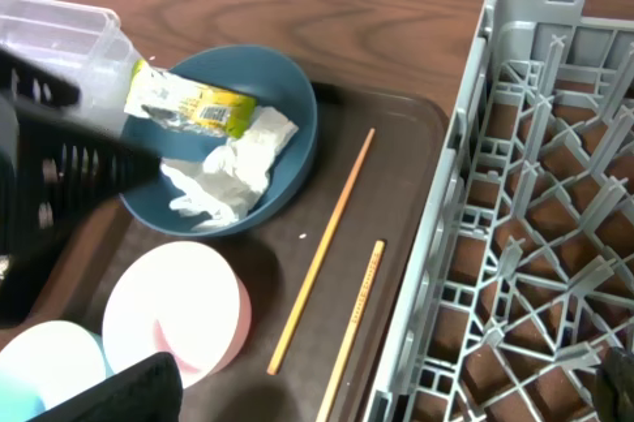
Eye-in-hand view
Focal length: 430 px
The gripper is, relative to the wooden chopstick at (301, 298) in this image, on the right.
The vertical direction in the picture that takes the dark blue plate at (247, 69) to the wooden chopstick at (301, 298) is down.
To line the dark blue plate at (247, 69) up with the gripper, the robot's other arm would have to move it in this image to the right.
